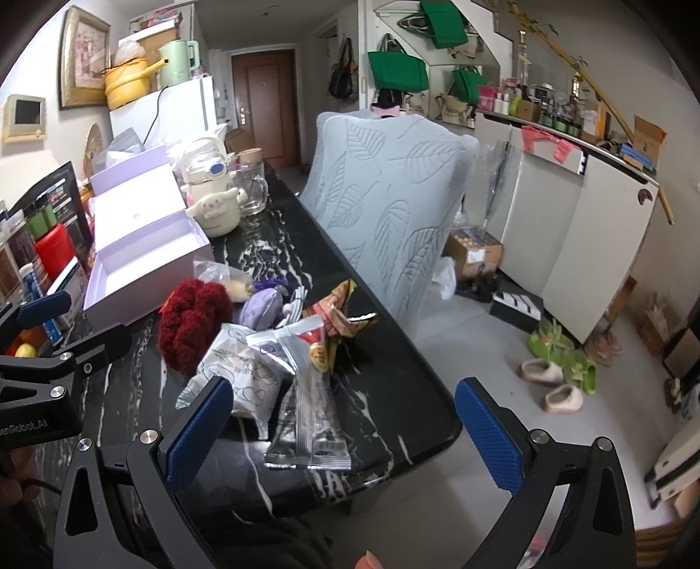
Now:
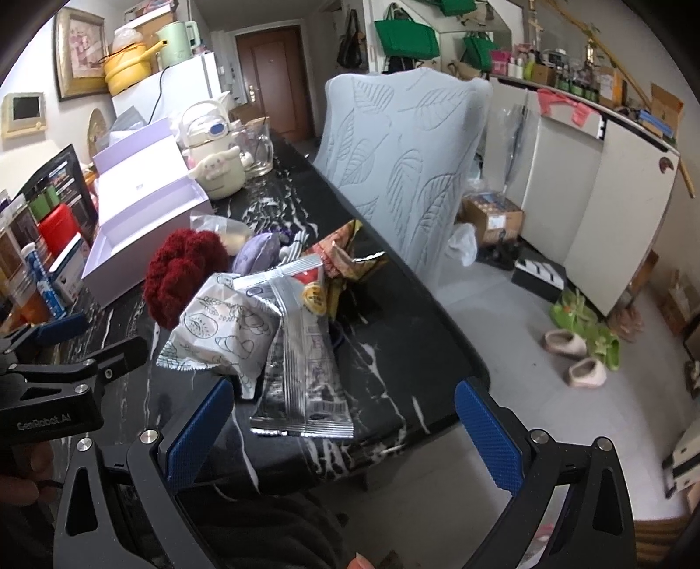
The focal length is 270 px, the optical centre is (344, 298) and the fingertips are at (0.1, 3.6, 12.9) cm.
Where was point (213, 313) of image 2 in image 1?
[228, 365]
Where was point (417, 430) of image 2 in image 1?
[402, 462]
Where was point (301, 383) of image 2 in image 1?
[309, 427]
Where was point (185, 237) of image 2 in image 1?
[195, 289]
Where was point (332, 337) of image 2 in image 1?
[332, 387]
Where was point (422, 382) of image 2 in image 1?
[407, 423]
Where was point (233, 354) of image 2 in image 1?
[251, 403]
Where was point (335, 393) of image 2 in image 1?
[336, 435]
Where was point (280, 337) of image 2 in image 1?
[294, 392]
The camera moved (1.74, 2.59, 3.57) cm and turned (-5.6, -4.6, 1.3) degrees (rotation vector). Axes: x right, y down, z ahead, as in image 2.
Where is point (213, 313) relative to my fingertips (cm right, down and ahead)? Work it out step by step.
Same point in image 1: (228, 365)
Lens distortion: small
Without the rotation = (228, 365) rotated by (5.6, 4.6, -1.3) degrees = (256, 338)
Disparity in x = 256 - 213 = 43 px
Pixels from centre = 256 - 344 = -88 px
Depth = (focal length × move right - pixels from centre × move ahead) / disparity = (270 × 1.74 - (-88) × 3.57) / 43 = (469.8 - (-314.16)) / 43 = 783.96 / 43 = 18.2 cm
Right of the camera ≈ -9.7 cm
Down from the camera ≈ 1.1 cm
From the fingertips = (right, down, depth) - fingertips = (-9.7, 1.1, 18.2) - (0.1, 3.6, 12.9) = (-9.8, -2.5, 5.3) cm
Between the fingers? no
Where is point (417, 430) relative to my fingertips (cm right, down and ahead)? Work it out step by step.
Same point in image 1: (402, 462)
Lens distortion: too large to triangulate
Estimated depth ≈ 15.9 cm
Right of the camera ≈ 4.8 cm
Down from the camera ≈ 8.7 cm
From the fingertips = (right, down, depth) - fingertips = (4.8, 8.7, 15.9) - (0.1, 3.6, 12.9) = (4.7, 5.1, 3.0) cm
Between the fingers? no
